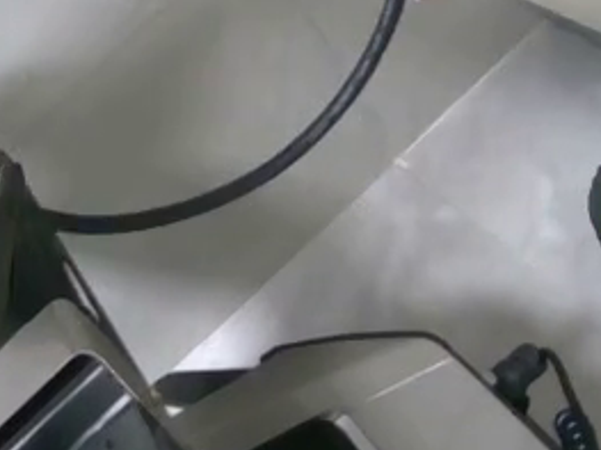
**Question:** Of the spot at pixel 421,163 and the spot at pixel 133,65, which is a longer way from the camera?
**Answer:** spot at pixel 421,163

**Question:** i need the depth for the spot at pixel 474,37
Give it in centimeters. Number only.
**Answer:** 93.3

**Question:** How far apart, point to point, are the spot at pixel 517,12 and the floor @ 444,277? Give it in centimeters. Number only.
**Answer:** 35.3

**Question:** Judging by depth only, is the spot at pixel 503,314 nearer to the viewer than the spot at pixel 517,12?
**Answer:** yes

**Question:** need distance the spot at pixel 595,46 to the spot at pixel 474,37
Give it in centimeters. Number only.
**Answer:** 14.9

**Question:** Work out how far the floor @ 444,277 is from the camera's viewpoint. Give it in centimeters. Number only.
**Answer:** 87.7

**Question:** does the spot at pixel 465,304 exceed 100 centimetres in distance from the camera
**Answer:** no

